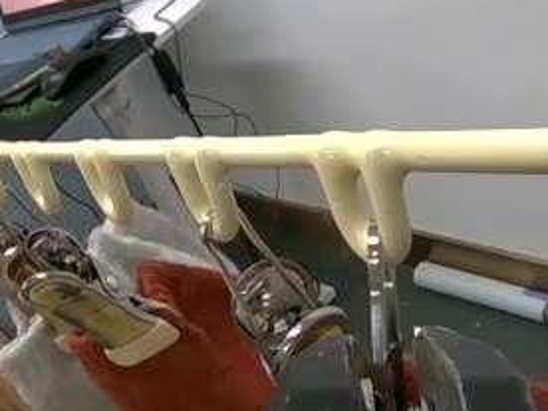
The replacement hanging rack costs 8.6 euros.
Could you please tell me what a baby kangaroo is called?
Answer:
A joey
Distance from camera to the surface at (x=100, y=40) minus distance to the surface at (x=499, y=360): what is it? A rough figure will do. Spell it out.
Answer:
One hundred ten centimetres
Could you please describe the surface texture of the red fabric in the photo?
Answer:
Soft and fuzzy
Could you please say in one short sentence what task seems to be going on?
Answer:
A gripper seems to be handling an item hanging from a rack of hooks.
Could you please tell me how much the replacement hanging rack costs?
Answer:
8.6 euros
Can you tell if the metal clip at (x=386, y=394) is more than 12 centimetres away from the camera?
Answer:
No
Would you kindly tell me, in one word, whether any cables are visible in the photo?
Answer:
Yes
